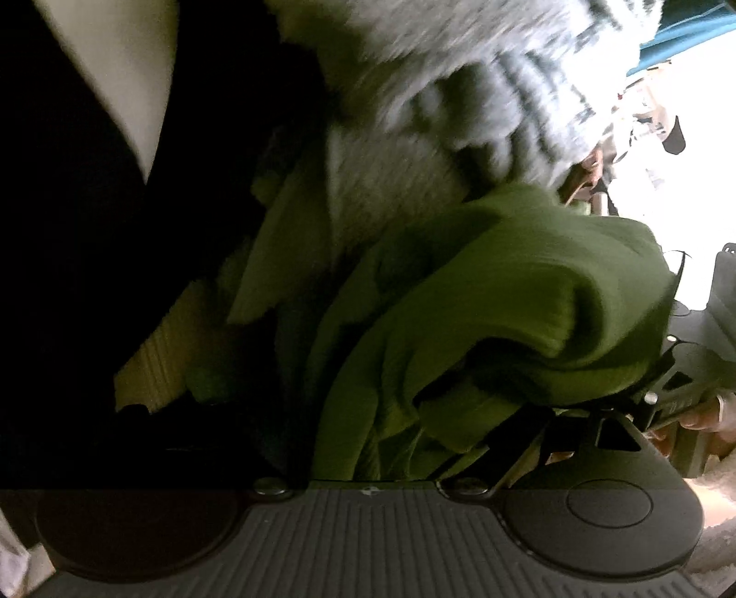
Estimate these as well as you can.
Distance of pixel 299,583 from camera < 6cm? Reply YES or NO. YES
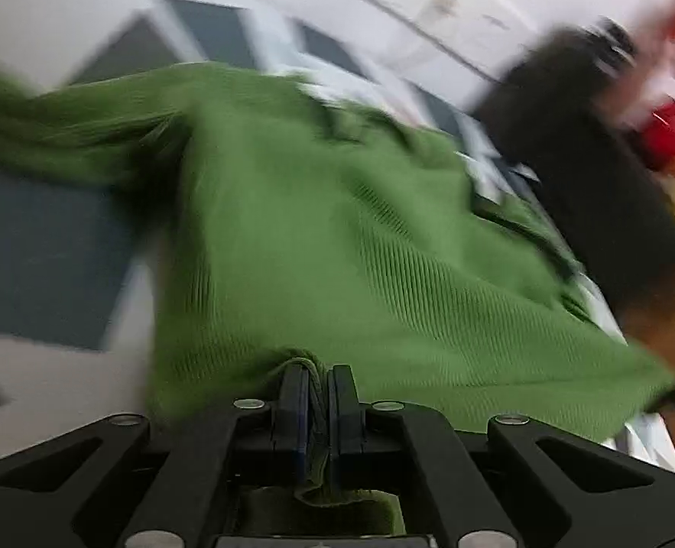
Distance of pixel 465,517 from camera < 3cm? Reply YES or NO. NO
